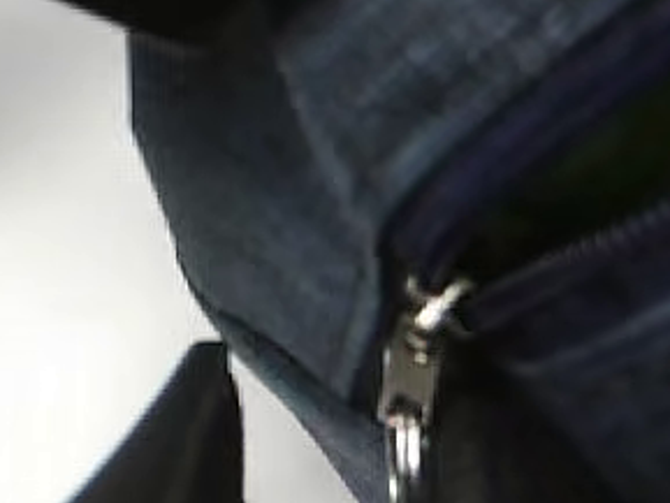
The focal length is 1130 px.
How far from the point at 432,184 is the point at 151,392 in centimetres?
19.0

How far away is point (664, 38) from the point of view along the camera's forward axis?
0.081 meters

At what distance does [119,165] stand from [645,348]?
0.223m

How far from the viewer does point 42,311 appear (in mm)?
276

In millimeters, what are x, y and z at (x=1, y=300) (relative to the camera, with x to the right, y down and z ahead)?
(-81, 12, 279)

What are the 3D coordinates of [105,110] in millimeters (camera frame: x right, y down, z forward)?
(-60, -37, 295)

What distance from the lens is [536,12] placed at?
8.1 cm

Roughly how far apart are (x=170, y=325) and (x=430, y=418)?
16.7 centimetres

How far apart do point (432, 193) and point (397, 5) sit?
1.4 centimetres

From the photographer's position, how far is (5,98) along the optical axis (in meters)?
0.301

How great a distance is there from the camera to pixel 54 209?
0.286 meters

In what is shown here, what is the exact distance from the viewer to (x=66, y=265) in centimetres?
28.0

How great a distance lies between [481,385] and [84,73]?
22.2 centimetres

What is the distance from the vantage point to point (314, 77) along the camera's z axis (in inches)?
3.46

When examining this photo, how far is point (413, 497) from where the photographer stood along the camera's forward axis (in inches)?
4.56

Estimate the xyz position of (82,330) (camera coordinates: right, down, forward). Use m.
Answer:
(-0.060, 0.019, 0.272)

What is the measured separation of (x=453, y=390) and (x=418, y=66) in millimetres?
33

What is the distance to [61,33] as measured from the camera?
306 mm
